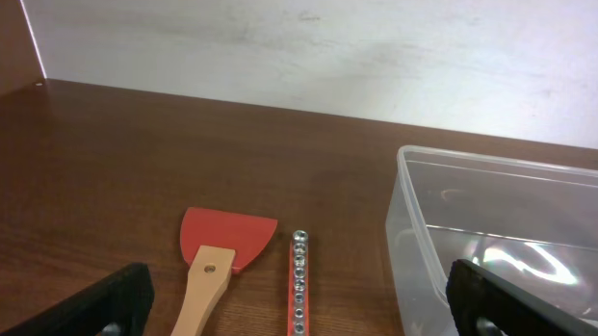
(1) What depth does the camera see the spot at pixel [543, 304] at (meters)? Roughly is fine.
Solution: 0.06
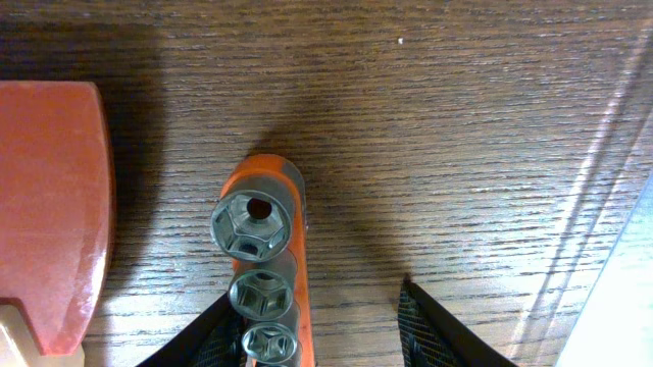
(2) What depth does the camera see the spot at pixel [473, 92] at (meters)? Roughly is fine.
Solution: 0.08
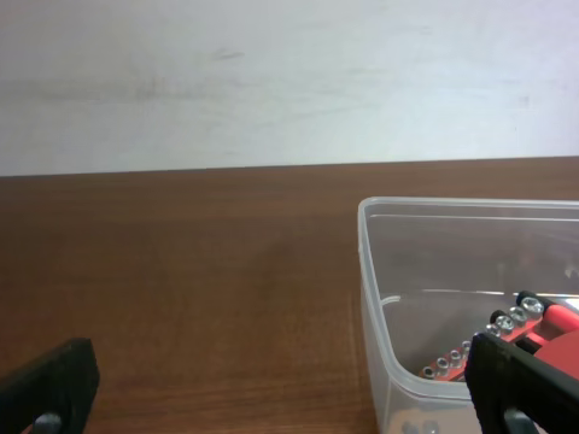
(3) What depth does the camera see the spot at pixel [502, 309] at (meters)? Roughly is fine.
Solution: 0.37
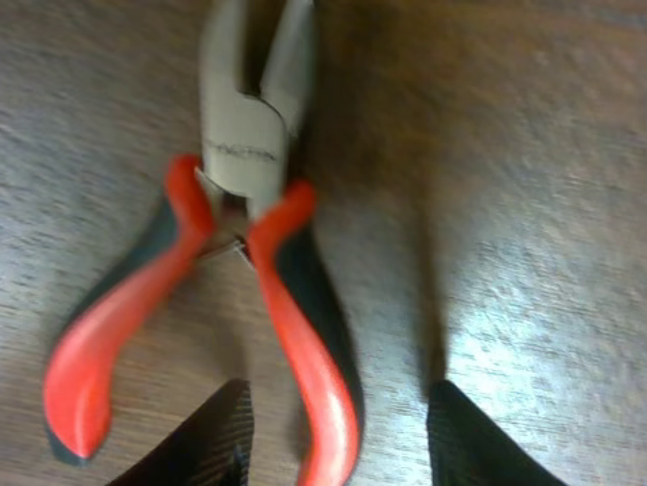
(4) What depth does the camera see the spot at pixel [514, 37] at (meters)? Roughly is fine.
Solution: 0.06
